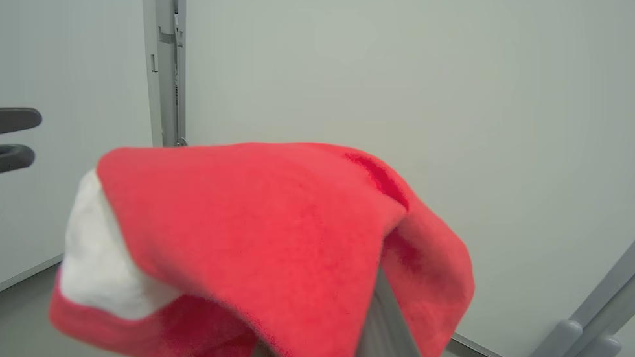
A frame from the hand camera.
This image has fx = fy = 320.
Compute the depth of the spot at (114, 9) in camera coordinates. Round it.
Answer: The spot at (114, 9) sits about 61 centimeters away.
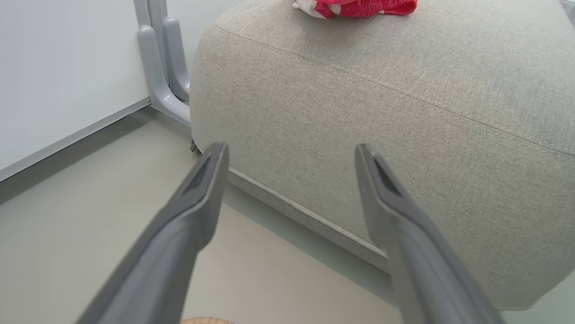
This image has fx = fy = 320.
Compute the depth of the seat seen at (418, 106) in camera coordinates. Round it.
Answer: The seat seen at (418, 106) sits about 35 centimeters away.
